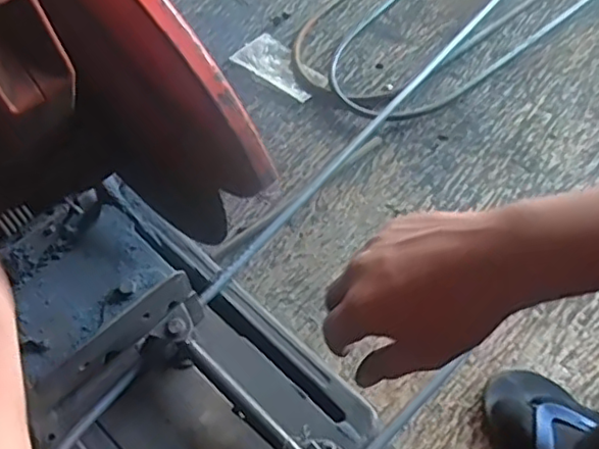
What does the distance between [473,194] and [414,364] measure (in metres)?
0.528

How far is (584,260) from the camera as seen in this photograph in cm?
30.4

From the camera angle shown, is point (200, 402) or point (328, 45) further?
point (328, 45)

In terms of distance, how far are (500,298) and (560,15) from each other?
83.5 centimetres

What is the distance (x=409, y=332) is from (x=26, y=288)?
0.503m

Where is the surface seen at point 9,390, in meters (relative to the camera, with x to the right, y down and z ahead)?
(-0.112, 0.064, 0.246)

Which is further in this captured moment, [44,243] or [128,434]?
[44,243]

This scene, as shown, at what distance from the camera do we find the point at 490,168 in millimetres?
869

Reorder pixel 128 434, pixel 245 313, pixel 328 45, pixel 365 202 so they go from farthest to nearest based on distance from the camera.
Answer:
pixel 328 45
pixel 365 202
pixel 245 313
pixel 128 434

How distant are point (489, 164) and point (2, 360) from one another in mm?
742

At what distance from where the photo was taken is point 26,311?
2.262 feet

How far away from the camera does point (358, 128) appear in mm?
898

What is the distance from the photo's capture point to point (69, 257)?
720 millimetres

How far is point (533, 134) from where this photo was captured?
89.9 cm

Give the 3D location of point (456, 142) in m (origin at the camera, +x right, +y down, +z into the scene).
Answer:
(0.219, -0.114, 0.887)

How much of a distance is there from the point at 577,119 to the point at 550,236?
0.679 meters

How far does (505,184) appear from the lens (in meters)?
0.854

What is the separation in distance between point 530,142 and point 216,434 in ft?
1.912

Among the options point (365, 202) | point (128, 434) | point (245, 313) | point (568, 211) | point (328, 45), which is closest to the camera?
point (568, 211)

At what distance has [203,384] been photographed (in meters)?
0.635

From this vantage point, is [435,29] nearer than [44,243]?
No

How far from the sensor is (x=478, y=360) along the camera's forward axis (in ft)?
2.370

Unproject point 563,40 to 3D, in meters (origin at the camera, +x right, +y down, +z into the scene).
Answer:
(0.409, -0.285, 0.986)
